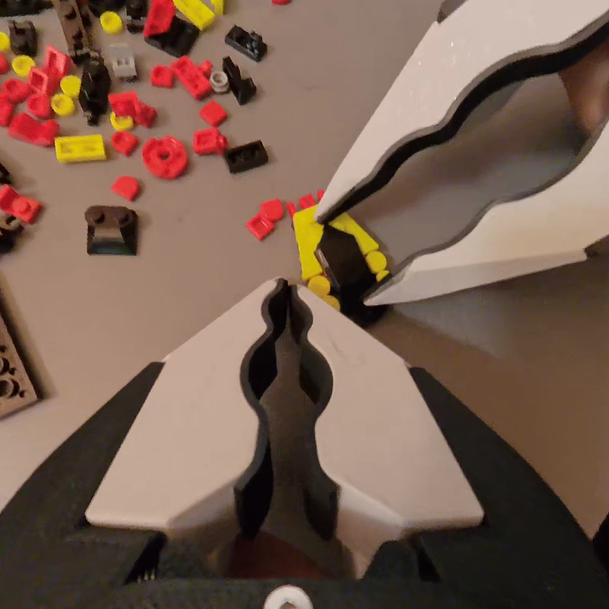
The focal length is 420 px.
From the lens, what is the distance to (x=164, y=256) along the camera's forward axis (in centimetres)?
15.1

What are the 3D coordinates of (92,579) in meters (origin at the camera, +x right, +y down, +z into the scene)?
(-0.029, 0.038, 0.054)

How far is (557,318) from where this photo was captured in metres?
0.172

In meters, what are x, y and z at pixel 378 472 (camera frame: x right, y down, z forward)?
(0.013, 0.030, 0.071)

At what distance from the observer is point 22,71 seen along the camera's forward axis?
158 millimetres

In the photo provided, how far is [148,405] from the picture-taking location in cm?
8.3

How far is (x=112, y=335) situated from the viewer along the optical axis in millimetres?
140

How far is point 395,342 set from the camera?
15.8cm

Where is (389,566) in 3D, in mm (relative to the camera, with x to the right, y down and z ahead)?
(12, 37, 56)

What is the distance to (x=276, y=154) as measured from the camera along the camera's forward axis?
0.171 m

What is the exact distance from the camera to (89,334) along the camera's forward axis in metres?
0.139

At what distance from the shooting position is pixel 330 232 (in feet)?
0.503
